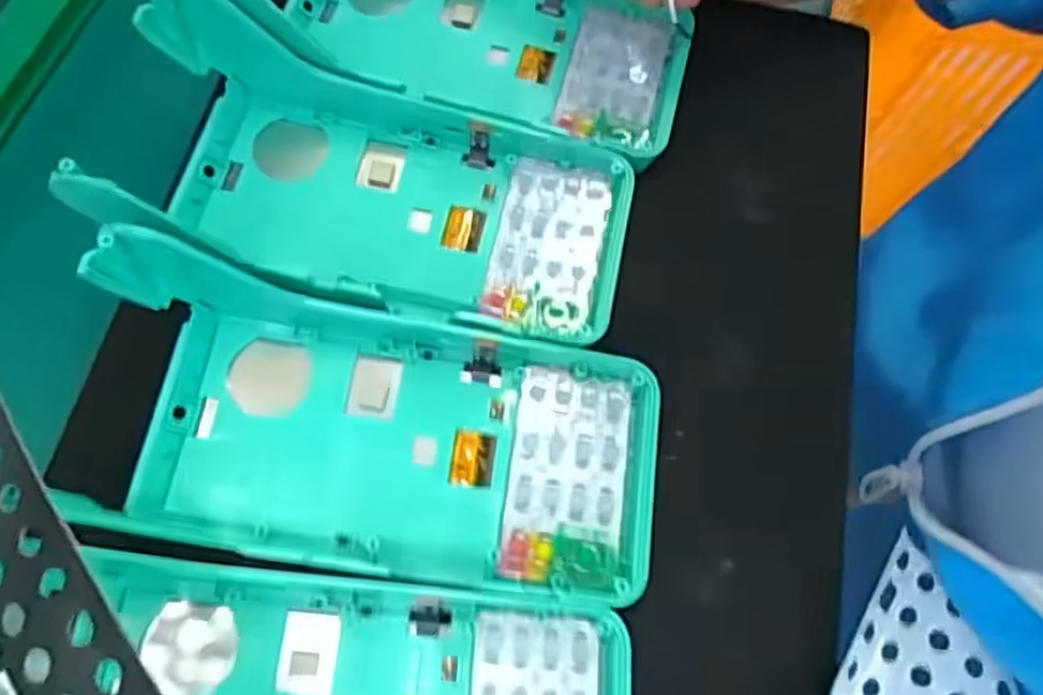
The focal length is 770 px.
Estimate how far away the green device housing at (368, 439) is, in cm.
21.8
